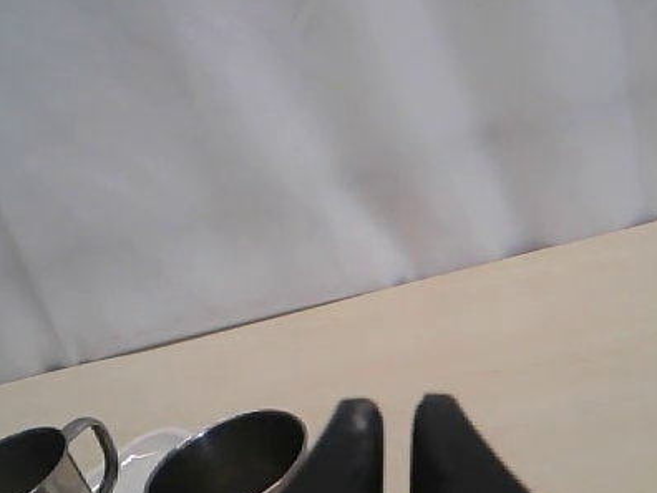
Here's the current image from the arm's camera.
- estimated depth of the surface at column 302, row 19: 643 mm
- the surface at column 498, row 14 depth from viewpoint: 628 mm
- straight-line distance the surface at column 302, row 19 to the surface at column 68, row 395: 378 mm
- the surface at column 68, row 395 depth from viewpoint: 724 mm
